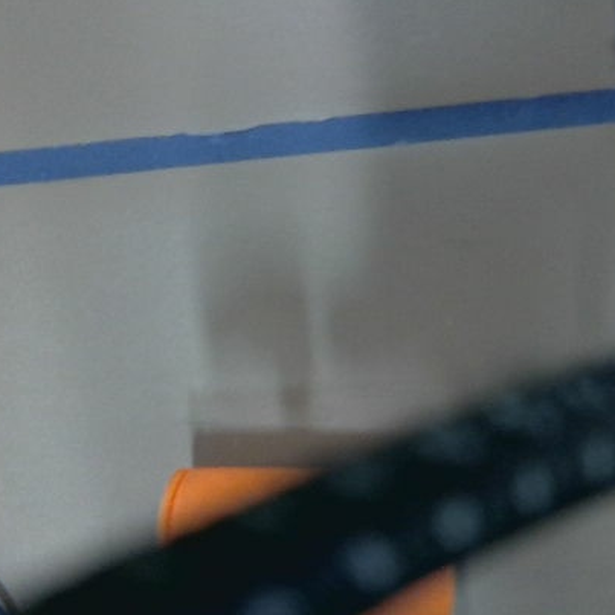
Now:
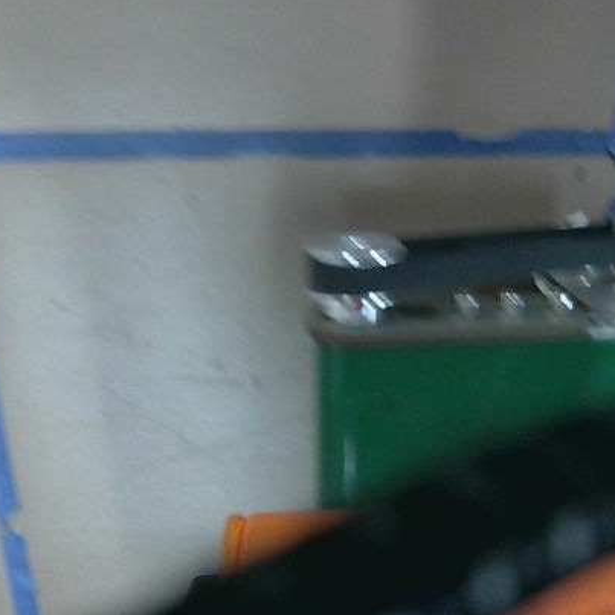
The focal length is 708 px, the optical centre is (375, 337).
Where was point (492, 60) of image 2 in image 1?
out of view
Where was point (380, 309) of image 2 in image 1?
out of view
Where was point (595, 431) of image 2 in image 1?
moved
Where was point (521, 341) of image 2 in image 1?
out of view
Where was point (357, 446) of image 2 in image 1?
out of view
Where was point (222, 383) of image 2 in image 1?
out of view
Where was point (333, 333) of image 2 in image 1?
out of view
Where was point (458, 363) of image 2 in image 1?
out of view
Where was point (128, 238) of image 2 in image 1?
out of view
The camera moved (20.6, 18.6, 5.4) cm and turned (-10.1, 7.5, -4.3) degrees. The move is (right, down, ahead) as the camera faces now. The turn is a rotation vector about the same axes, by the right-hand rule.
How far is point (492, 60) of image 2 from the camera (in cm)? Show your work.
Same point in image 1: out of view, so can't triangulate
Estimated depth ≈ 24.5 cm
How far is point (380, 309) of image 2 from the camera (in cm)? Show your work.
Same point in image 1: out of view, so can't triangulate
Estimated depth ≈ 20.2 cm
